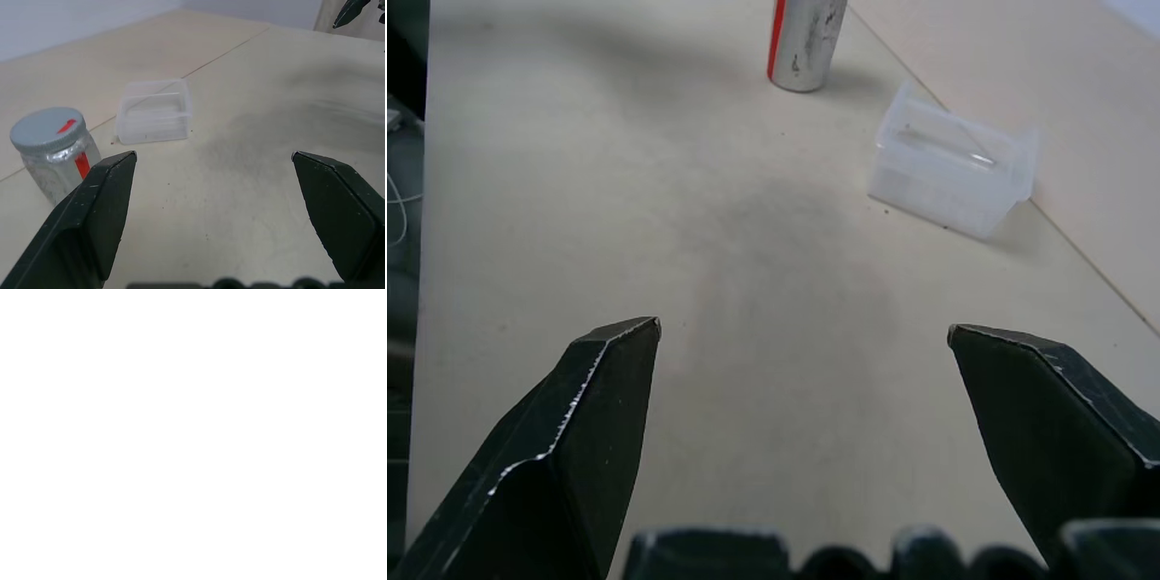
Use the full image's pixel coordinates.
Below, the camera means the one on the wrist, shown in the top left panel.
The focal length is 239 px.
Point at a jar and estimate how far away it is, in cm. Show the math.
Location: (54, 153)
Edges: (26, 169), (88, 132)
Size in pixels = sqrt((88 - 26)**2 + (169 - 132)**2) = 72 px
Physical size ~ 5.4 cm
Depth = focal length * physical size / size in pixels = 239 * 5.4 / 72 = 17.9 cm
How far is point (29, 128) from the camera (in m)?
0.170
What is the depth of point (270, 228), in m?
0.216
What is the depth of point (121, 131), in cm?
31.4
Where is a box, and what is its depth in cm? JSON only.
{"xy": [153, 111], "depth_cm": 35.0}
